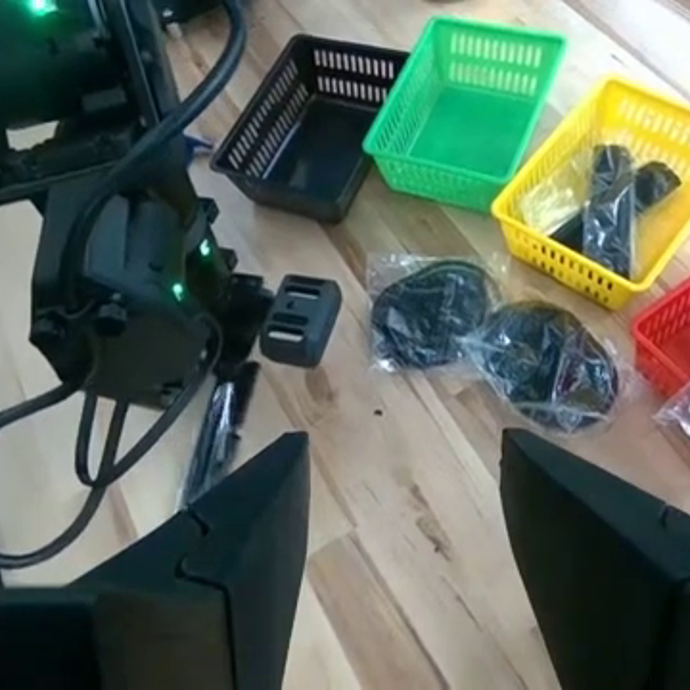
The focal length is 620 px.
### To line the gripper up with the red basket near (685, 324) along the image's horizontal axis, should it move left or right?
right

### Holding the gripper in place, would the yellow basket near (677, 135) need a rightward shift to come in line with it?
no

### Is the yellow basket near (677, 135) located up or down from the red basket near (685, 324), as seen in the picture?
up

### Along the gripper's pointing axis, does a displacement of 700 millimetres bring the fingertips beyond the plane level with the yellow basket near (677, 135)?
yes

